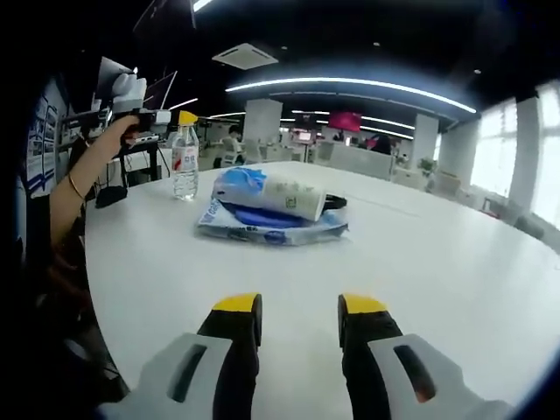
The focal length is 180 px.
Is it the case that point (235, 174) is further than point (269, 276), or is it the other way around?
point (235, 174)

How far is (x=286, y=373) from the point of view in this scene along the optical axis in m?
0.091

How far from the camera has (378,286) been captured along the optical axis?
18.4cm

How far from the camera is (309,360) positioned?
103mm

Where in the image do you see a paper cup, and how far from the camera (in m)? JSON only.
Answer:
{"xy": [278, 197], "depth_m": 0.262}

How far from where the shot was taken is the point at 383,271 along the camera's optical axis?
0.211 m

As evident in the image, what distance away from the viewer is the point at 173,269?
16.6cm

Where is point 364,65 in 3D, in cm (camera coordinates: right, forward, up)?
(132.7, 255.8, 292.6)

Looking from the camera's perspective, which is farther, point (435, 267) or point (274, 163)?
point (274, 163)

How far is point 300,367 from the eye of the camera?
0.096 m

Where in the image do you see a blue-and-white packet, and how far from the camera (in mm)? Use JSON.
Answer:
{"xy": [271, 226], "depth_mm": 254}

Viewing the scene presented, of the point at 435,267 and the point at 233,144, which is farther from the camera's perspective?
the point at 233,144

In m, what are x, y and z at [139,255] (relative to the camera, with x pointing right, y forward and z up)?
(-0.198, 0.168, -0.051)

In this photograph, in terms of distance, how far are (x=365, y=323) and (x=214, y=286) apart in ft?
0.465

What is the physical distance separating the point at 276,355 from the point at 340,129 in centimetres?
384.7

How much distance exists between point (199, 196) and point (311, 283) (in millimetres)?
340

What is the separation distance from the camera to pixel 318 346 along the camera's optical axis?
0.115 meters

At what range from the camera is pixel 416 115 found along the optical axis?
379.9 centimetres

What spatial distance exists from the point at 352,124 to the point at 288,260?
3740 mm
